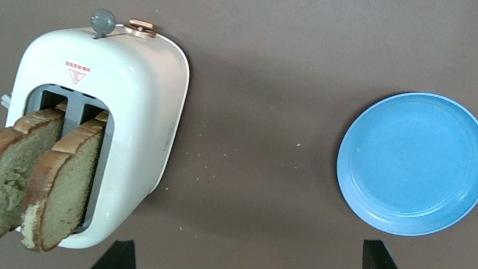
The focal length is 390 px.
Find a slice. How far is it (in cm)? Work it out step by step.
Pixel: (55, 201)
Edges: (43, 251), (72, 132)
Size in pixels = √((72 - 43)² + (251 - 132)²) = 122 px
Physical size ≈ 10.4 cm
Distance from the camera = focal length × physical size / size in pixels = 390 × 10.4 / 122 = 33.2 cm
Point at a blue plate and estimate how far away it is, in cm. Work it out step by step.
Pixel: (415, 161)
Edges: (414, 93), (414, 235)
Size in pixels = 235 - 93 = 142 px
Physical size ≈ 19.9 cm
Distance from the camera = focal length × physical size / size in pixels = 390 × 19.9 / 142 = 54.7 cm
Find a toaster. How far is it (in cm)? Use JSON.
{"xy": [122, 69], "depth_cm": 35.9}
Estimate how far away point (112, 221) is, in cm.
40.0
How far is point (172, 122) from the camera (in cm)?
48.7
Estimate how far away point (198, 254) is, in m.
0.575
